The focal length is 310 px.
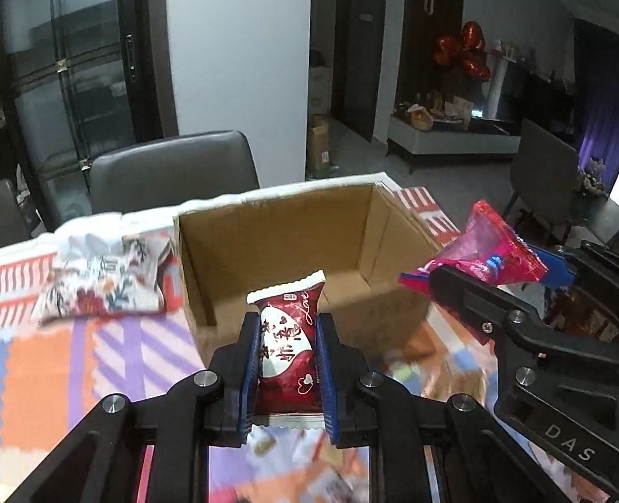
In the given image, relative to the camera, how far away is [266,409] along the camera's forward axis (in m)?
0.097

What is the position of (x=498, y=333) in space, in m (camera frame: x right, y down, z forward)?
(0.070, 0.030, 0.095)

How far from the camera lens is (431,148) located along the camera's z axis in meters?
2.215

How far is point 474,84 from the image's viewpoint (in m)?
2.230

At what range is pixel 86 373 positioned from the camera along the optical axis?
0.942ft

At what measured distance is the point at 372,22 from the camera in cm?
223.2

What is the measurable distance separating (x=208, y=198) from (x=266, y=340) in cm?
57.4

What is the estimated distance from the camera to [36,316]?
0.308m

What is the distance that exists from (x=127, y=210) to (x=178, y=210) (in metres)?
0.137

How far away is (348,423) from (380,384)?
0.015m

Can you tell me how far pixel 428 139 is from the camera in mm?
2145

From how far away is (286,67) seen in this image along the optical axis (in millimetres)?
1157

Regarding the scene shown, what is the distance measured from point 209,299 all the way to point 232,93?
1.082 meters

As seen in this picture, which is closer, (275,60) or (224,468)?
(224,468)

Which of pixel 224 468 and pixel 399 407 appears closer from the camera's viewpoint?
pixel 399 407

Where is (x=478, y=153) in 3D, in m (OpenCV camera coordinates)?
(1.610, -0.905, 2.469)

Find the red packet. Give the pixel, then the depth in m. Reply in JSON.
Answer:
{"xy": [288, 344], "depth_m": 0.106}

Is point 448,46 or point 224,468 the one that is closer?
point 224,468
